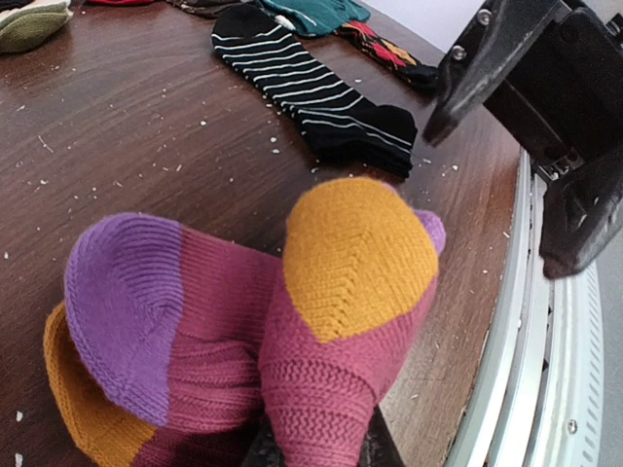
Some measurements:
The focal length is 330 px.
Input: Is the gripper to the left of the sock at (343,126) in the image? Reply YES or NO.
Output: YES
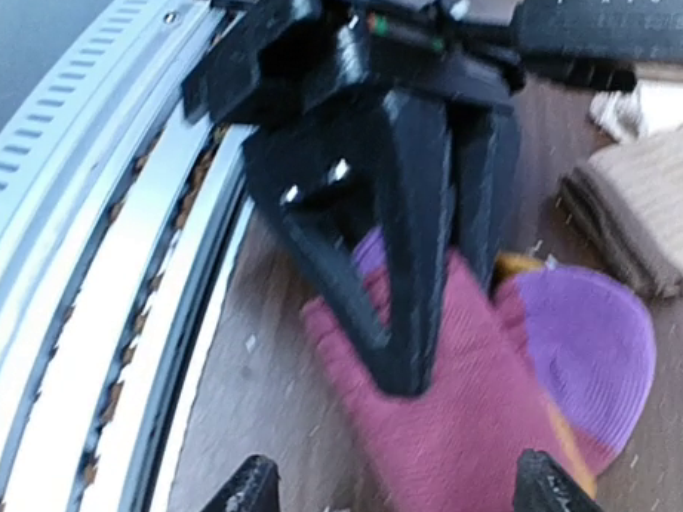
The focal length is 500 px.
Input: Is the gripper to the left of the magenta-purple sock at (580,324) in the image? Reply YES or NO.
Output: YES
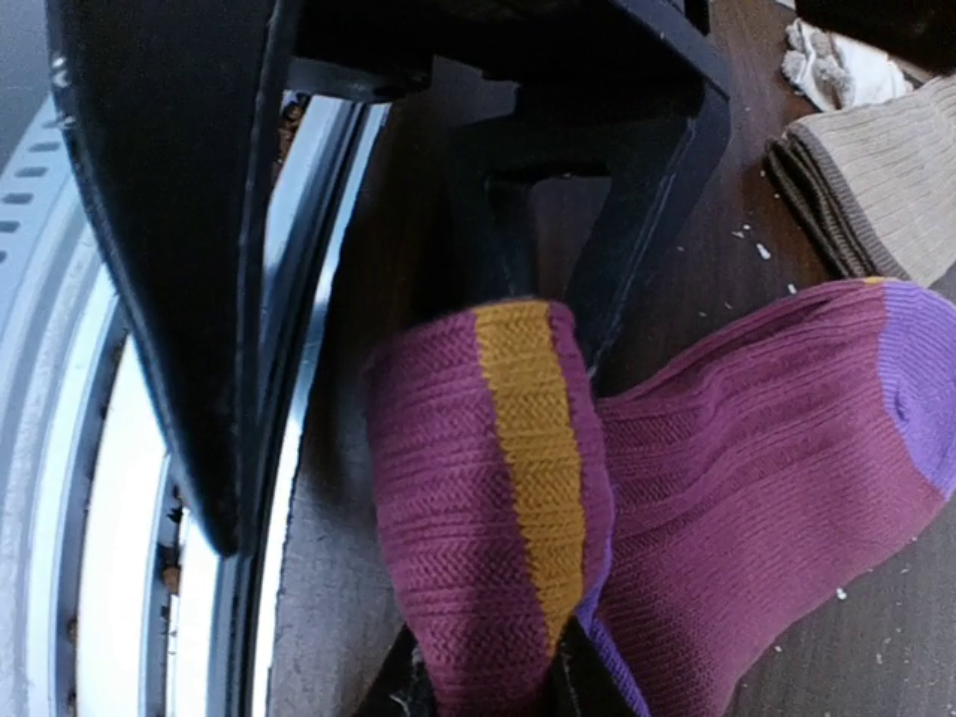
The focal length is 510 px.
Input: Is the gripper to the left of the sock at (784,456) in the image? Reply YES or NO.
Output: YES
